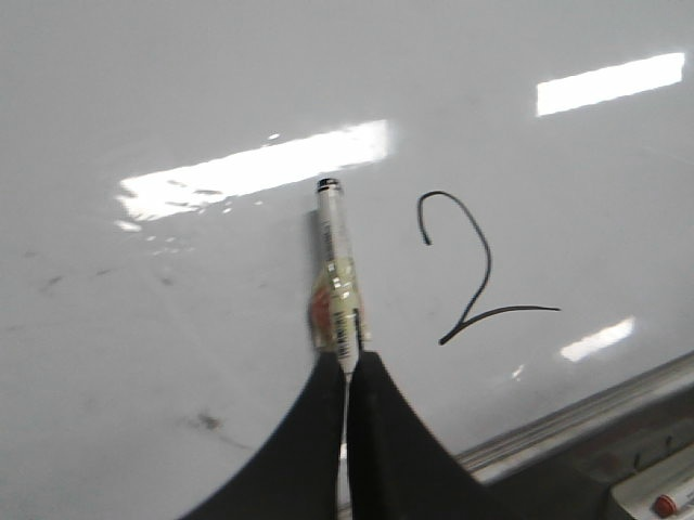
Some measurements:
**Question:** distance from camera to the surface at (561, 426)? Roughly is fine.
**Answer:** 309 mm

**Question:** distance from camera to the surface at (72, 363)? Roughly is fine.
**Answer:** 252 mm

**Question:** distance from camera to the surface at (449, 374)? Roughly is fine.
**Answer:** 305 mm

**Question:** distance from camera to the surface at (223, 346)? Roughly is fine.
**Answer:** 275 mm

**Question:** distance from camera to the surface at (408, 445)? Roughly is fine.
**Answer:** 78 mm

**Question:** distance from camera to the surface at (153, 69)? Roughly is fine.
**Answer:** 326 mm

